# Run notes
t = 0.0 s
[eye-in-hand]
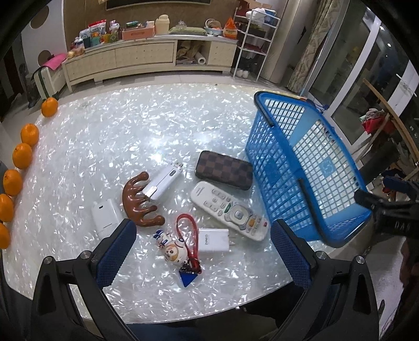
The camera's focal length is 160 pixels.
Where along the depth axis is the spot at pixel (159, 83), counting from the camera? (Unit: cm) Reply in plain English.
Roughly 126.3cm.

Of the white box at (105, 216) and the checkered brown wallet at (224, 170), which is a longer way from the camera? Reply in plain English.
The checkered brown wallet is further.

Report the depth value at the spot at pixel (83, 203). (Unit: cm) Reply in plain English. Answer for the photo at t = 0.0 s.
Maybe 23.4cm.

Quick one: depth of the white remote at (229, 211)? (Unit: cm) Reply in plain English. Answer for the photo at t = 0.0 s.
Looks like 25.1cm.

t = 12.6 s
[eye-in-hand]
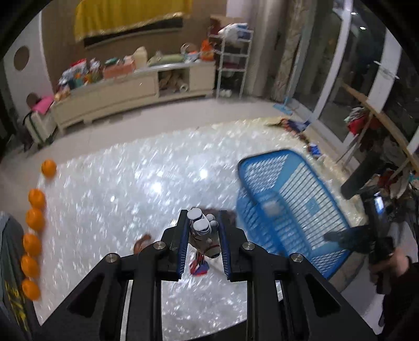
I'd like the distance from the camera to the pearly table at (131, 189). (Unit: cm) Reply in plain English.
Estimated at 41.1cm.

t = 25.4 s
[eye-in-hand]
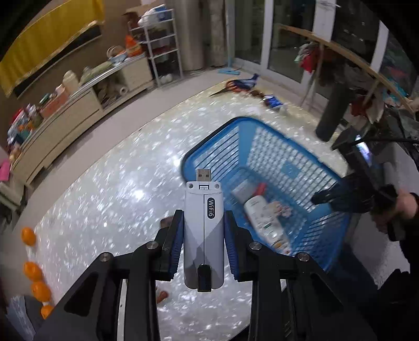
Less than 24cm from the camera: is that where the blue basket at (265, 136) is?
No.

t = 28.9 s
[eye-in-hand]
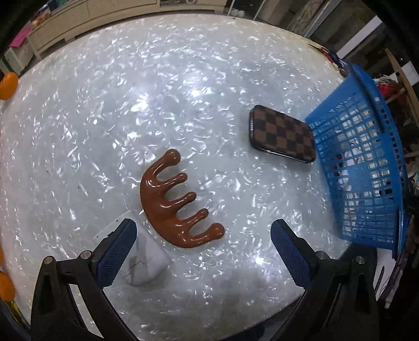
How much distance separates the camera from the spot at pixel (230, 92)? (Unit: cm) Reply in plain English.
20.6cm from the camera.

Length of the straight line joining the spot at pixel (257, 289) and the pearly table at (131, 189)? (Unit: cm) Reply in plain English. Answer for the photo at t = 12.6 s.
It comes to 42.8cm.

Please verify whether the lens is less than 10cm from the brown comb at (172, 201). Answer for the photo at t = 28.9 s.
No.

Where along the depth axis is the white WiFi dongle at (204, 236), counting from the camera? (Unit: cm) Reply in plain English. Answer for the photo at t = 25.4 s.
Roughly 10.6cm.

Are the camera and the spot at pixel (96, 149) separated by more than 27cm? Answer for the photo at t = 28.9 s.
No.

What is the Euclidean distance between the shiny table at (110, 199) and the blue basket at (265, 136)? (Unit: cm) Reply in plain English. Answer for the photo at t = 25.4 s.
I get 40.4cm.

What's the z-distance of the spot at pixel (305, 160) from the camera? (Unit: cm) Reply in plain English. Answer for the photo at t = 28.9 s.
Maybe 19.4cm.

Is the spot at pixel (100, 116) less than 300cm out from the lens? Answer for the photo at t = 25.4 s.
Yes.

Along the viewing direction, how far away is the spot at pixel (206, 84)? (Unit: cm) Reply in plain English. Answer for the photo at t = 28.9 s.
Approximately 20.0cm.

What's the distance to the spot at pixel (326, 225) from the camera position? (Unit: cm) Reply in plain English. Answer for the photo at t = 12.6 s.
Looks like 28.3cm.

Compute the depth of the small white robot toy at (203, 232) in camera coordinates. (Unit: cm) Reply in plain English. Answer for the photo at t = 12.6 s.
Approximately 10.4cm.

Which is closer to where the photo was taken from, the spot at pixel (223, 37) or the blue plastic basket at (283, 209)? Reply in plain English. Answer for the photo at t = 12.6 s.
The blue plastic basket at (283, 209) is the nearer one.

